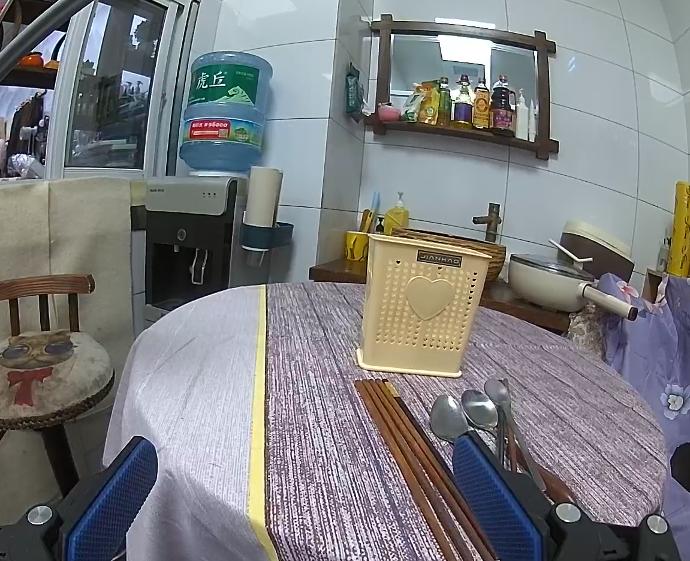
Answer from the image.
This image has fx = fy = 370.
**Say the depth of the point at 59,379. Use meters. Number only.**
0.445

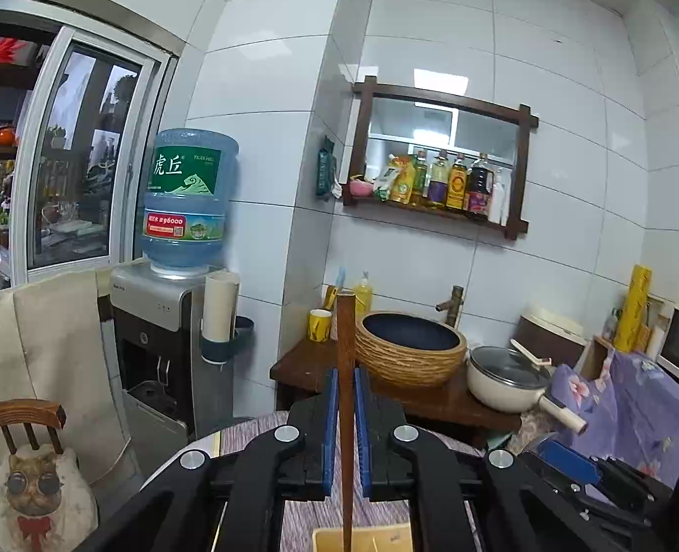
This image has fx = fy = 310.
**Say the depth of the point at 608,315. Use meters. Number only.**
0.971

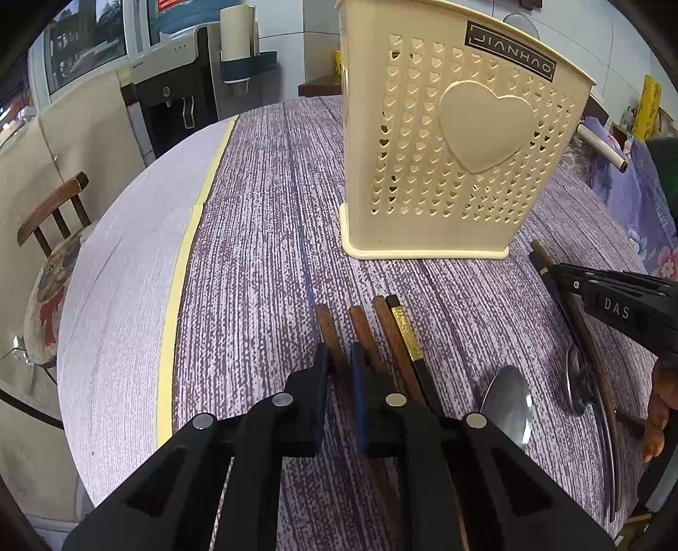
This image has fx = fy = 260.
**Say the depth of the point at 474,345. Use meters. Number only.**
0.130

